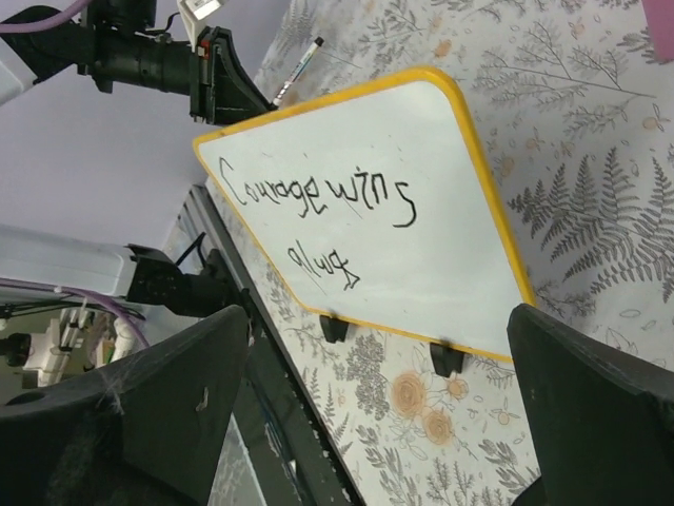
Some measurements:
[request] how far sideways is the whiteboard located at (435, 274) from the tool tip
Measure in inches.
[reply] right 1.5
[request] Determine if the end effector, advanced 3 in along its pointing direction, would still be short of the whiteboard located at (435, 274). Write 1 for yes and 0 for no.
[reply] 1
